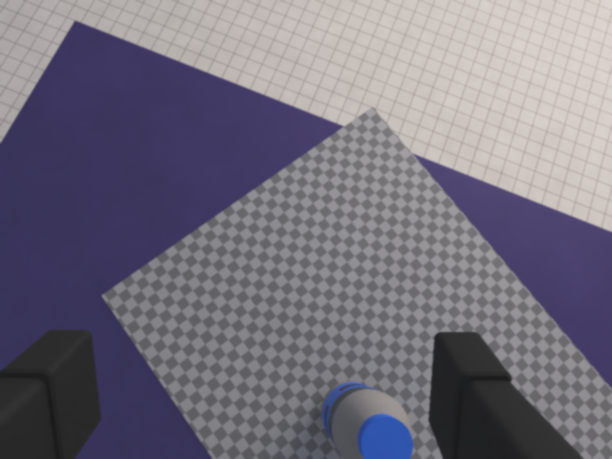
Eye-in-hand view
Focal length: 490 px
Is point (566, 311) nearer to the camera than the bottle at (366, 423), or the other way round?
The bottle at (366, 423).
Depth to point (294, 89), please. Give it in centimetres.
Roughly 130.7 cm.
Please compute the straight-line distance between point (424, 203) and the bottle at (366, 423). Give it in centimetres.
Roughly 23.7 cm.
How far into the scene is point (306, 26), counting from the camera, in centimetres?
Roughly 135.4 cm.
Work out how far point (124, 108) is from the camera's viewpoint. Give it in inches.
Roughly 18.4 in.
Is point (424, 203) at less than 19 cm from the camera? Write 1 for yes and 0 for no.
0
